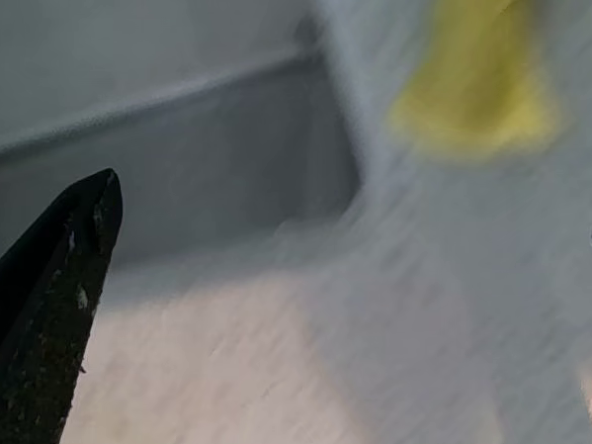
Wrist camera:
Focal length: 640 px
(1) Let me know the depth of the sponge @ (475, 72). Use cm. Roughly is fine.
Solution: Estimated at 11 cm.
(2) How much depth separates the spot at pixel (484, 222) from the spot at pixel (402, 403) in cm? Roughly is fine.
Solution: By about 2 cm.
(3) Tell me which of the spot at pixel (346, 227) and the spot at pixel (300, 101) sits nearer to the lens.
Solution: The spot at pixel (346, 227) is closer.
(4) Determine the distance from the sponge @ (475, 72) to the spot at pixel (300, 101). Use cm. Roughly is fine.
Solution: Somewhere around 22 cm.
(5) Can you see whether the spot at pixel (554, 289) or the spot at pixel (314, 432) is farther from the camera?
Solution: It would be the spot at pixel (314, 432).
(6) what is distance of the spot at pixel (203, 325) to the camera
Use cm. Roughly is fine.
Solution: Looks like 16 cm.
(7) The spot at pixel (314, 432) to the spot at pixel (554, 289), how far in cm? Roughly is fine.
Solution: 7 cm
